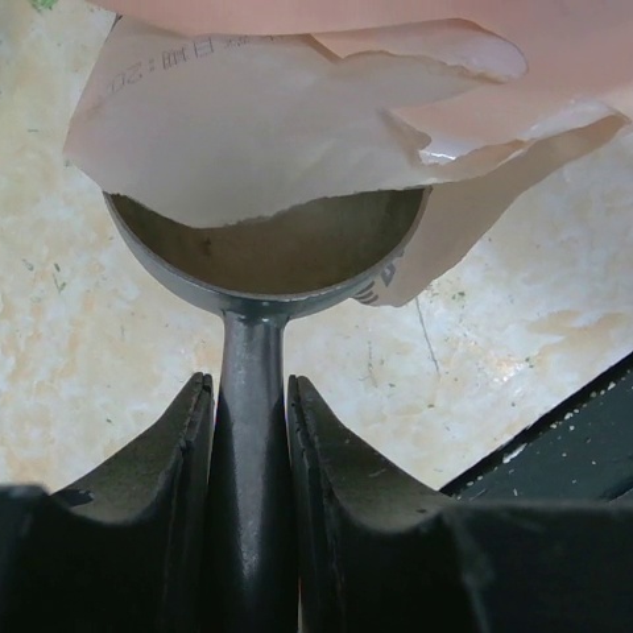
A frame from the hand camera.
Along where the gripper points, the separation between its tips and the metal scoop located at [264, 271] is 1.1 centimetres.
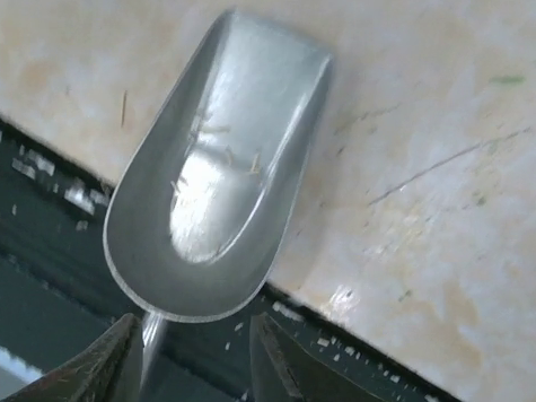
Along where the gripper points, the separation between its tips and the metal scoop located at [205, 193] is 11.1 centimetres.
